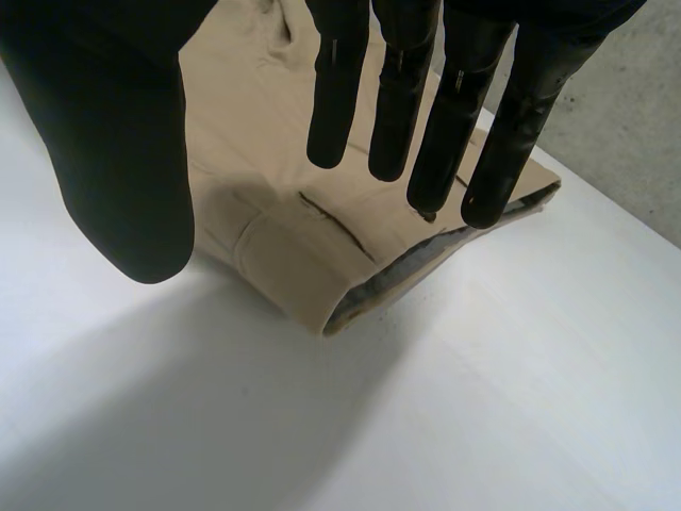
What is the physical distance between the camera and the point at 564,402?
0.221 meters

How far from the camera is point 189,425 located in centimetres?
13.5

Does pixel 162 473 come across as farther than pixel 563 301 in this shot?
No

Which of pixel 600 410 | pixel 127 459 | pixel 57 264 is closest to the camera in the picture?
pixel 127 459

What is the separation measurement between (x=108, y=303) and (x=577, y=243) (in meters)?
0.407

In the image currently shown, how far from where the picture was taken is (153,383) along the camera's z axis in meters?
0.140

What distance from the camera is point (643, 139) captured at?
0.574 meters

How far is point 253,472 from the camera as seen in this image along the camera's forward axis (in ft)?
0.433

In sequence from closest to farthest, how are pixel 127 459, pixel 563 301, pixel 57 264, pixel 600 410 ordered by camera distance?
pixel 127 459, pixel 57 264, pixel 600 410, pixel 563 301

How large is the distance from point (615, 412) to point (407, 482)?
0.157 metres

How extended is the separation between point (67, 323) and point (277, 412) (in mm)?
79

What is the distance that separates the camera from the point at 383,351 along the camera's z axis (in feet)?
0.625

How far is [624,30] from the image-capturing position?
0.550 m

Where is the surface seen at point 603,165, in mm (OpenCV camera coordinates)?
(392, -127, 609)

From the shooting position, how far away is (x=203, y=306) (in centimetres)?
16.8

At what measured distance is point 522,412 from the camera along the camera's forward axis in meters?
0.202

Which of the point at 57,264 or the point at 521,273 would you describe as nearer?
the point at 57,264

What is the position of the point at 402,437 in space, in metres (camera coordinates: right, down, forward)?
(0.026, 0.072, 0.164)

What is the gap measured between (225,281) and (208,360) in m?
0.038

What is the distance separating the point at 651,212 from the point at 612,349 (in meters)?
0.427

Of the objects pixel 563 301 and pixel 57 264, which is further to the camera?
pixel 563 301

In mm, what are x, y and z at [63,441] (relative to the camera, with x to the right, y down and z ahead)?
(-79, 54, 119)

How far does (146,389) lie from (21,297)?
54 millimetres
